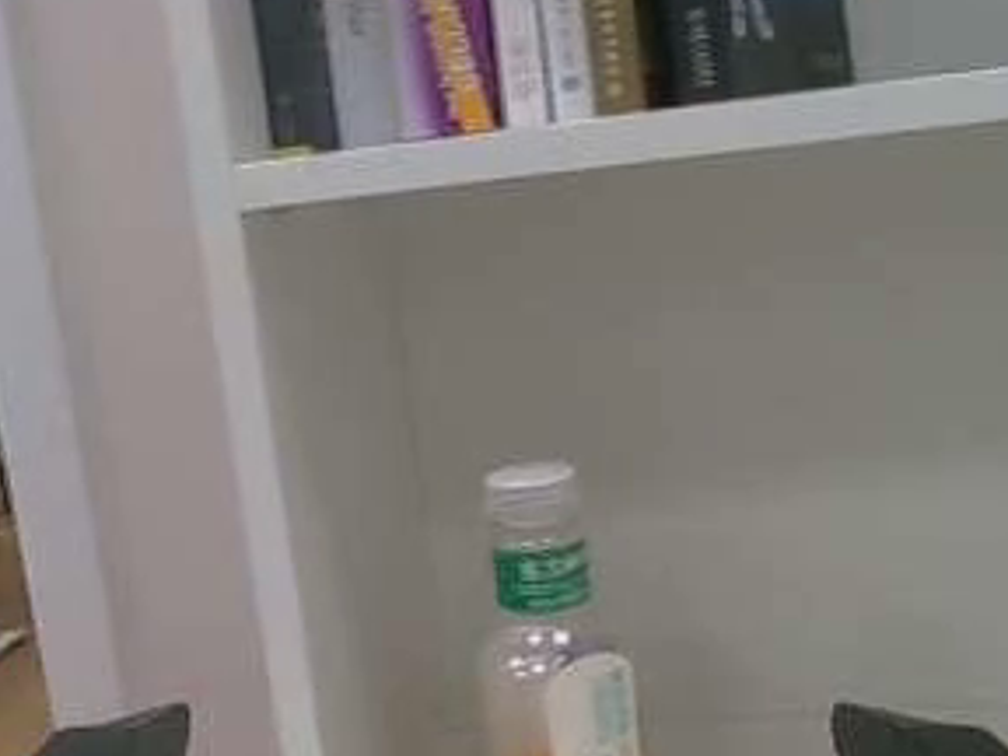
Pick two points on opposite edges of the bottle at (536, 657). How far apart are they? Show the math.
Physical size ~ 5.7 cm
Edges: (482, 662), (615, 650)
Size in the image = sqrt((615 - 482)**2 + (662 - 650)**2) = 134 px
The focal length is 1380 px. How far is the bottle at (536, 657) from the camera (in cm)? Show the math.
Distance from the camera = focal length * physical size / size in the image = 1380 * 5.7 / 134 = 58.7 cm
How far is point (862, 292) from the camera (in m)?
0.73
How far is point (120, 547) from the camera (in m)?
0.85
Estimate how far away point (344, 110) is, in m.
0.60
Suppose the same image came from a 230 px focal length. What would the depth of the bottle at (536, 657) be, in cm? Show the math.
Distance from the camera = focal length * physical size / size in the image = 230 * 5.7 / 134 = 9.8 cm
